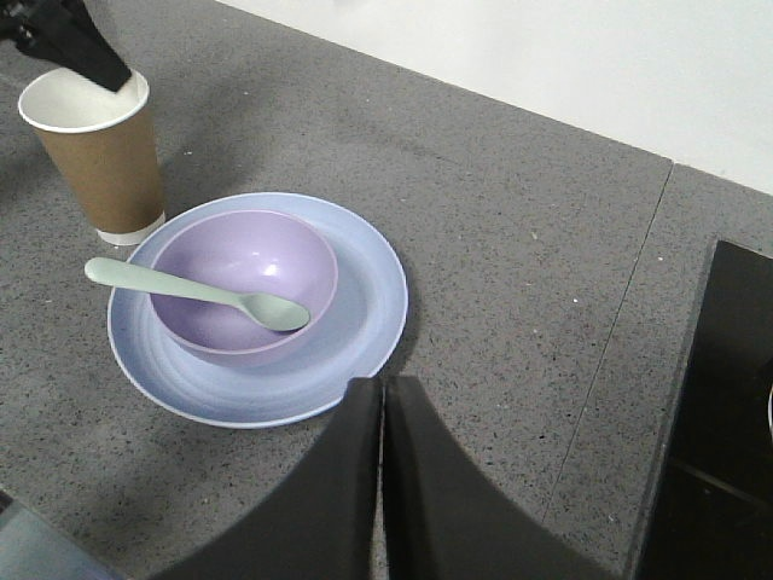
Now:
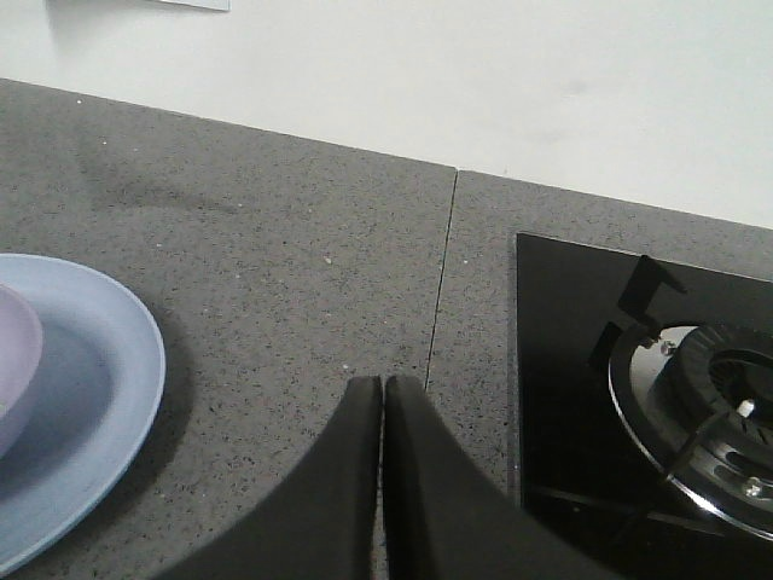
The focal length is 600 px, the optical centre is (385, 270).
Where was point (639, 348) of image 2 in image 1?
out of view
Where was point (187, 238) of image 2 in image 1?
[424, 197]
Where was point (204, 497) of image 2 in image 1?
hidden
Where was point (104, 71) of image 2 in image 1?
[374, 34]
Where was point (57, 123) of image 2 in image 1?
[333, 77]
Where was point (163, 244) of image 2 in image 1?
[406, 200]
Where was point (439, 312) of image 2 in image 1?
[625, 301]
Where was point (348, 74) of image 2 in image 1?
[586, 62]
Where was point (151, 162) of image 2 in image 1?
[402, 123]
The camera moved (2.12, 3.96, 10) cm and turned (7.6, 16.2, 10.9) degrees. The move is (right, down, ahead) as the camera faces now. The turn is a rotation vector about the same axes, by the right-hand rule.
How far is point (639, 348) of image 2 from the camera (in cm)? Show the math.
Match in image 1: out of view, so can't triangulate
Depth by eye ≈ 40.9 cm
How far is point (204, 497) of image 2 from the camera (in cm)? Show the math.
Match in image 1: hidden, so can't triangulate
Depth by eye ≈ 30.4 cm
